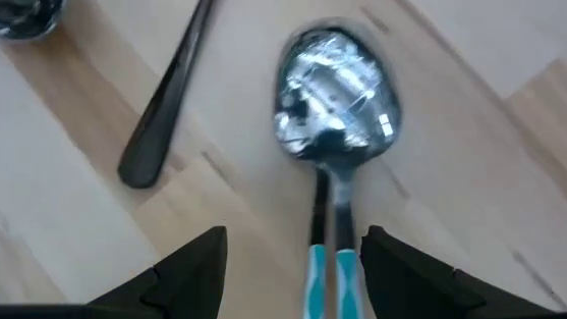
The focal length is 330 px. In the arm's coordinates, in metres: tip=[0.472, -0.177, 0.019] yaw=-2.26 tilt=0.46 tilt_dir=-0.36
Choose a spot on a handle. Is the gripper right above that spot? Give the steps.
Handle: at (348, 304)
Where the gripper would land: (297, 238)
Offset right in the picture ~ 0.018 m
Offset up in the picture ~ -0.022 m
Picture right, in the arm's axes = (cos(yaw), sin(yaw)) = (cos(-2.26), sin(-2.26)) = (-0.636, -0.772)
Picture up, in the arm's axes = (-sin(yaw), cos(yaw)) = (0.772, -0.636)
Move = offset right * picture right + offset up * picture up = 0.018 * (-0.636, -0.772) + (-0.022) * (0.772, -0.636) = (-0.028, 0.000) m
Target = tip + move = (0.472, -0.177) + (-0.028, 0.000) = (0.444, -0.177) m
Distance to move = sqrt((-0.028)**2 + 0.000**2) = 0.028 m
Lined up (within 0.02 m)? 0.028 >= 0.02, so no
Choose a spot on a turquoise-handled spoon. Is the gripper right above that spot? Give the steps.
Turquoise-handled spoon: at (339, 93)
Where the gripper would land: (297, 238)
Offset right in the picture ~ 0.015 m
Offset up in the picture ~ 0.048 m
Picture right, in the arm's axes = (cos(yaw), sin(yaw)) = (cos(-2.26), sin(-2.26)) = (-0.636, -0.772)
Picture up, in the arm's axes = (-sin(yaw), cos(yaw)) = (0.772, -0.636)
Move = offset right * picture right + offset up * picture up = 0.015 * (-0.636, -0.772) + 0.048 * (0.772, -0.636) = (0.028, -0.042) m
Target = tip + move = (0.472, -0.177) + (0.028, -0.042) = (0.500, -0.219) m
Distance to move = sqrt(0.028**2 + (-0.042)**2) = 0.050 m
Lined up (within 0.02 m)? 0.050 >= 0.02, so no
